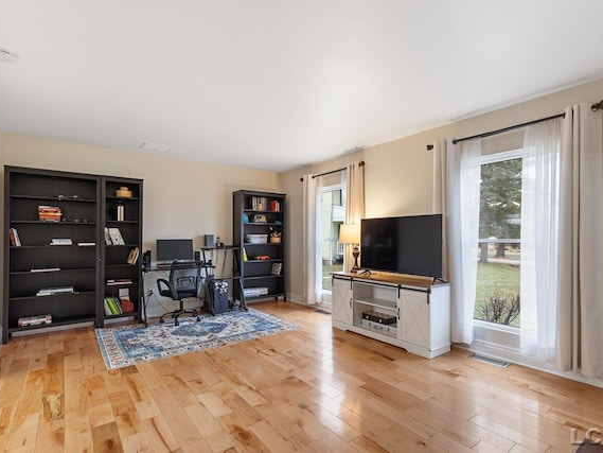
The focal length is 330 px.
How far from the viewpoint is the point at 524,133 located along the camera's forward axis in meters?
3.11

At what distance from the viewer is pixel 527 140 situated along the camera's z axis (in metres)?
3.02

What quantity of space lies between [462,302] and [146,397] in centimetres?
310

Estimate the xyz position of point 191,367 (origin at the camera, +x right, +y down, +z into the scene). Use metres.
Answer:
(-1.04, 1.33, 3.08)

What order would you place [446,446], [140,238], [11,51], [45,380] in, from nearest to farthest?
[446,446] < [11,51] < [45,380] < [140,238]

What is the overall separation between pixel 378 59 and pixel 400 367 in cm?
266

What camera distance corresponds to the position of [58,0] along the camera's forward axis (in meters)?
1.82

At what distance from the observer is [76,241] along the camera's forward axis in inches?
179

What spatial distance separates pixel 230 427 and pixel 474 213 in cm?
300

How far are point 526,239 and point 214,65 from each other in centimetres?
313

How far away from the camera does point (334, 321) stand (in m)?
4.37

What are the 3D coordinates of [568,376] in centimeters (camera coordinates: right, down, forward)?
(230, 129, 277)

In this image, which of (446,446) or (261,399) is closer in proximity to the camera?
(446,446)

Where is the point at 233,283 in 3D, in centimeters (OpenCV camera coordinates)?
(-120, 101, 579)

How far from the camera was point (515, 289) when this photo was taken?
10.7ft

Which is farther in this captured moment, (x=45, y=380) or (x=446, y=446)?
(x=45, y=380)

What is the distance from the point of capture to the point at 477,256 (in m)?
3.41

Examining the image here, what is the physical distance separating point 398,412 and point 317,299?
326 centimetres

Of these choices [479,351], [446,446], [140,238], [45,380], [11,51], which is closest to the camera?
[446,446]

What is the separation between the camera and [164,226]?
5.26m

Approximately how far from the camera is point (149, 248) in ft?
16.9

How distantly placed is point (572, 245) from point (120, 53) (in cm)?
382

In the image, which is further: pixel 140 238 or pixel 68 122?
pixel 140 238
